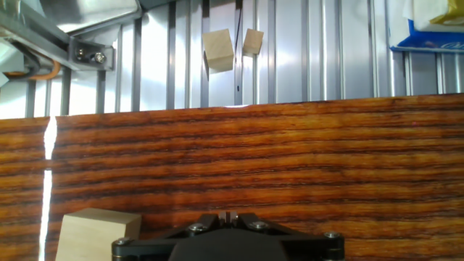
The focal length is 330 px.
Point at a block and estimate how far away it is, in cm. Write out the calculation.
Position in the image: (216, 39)
Edges: (215, 31), (223, 71)
Span in pixels = sqrt((223 - 215)^2 + (71 - 31)^2) = 41 px
Physical span ≈ 4.7 cm
Depth = focal length * physical span / span in pixels = 330 * 4.7 / 41 = 37.8 cm
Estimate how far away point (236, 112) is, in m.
0.384
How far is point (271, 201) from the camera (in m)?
0.375
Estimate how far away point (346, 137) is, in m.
0.383
